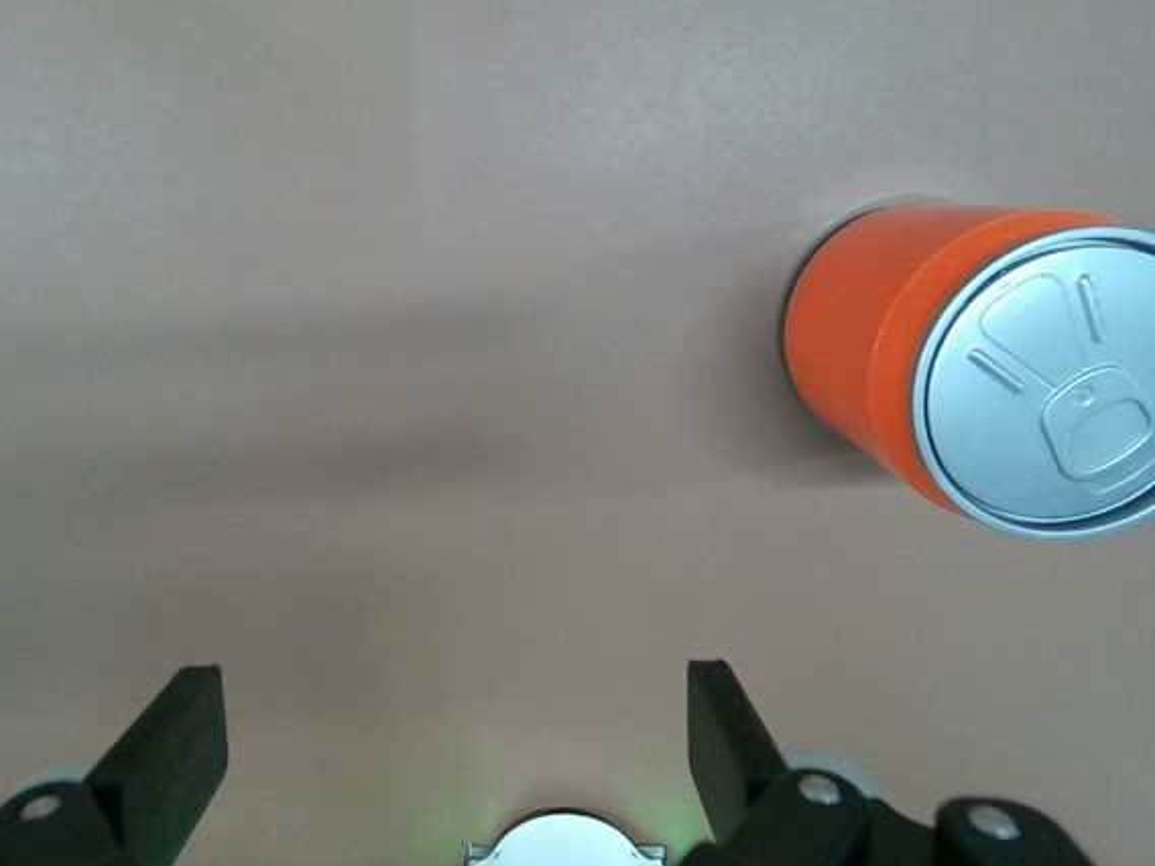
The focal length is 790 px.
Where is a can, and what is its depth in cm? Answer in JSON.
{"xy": [973, 342], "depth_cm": 39.7}
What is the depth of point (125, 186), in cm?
60.4
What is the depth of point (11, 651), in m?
0.712
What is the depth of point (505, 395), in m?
0.628
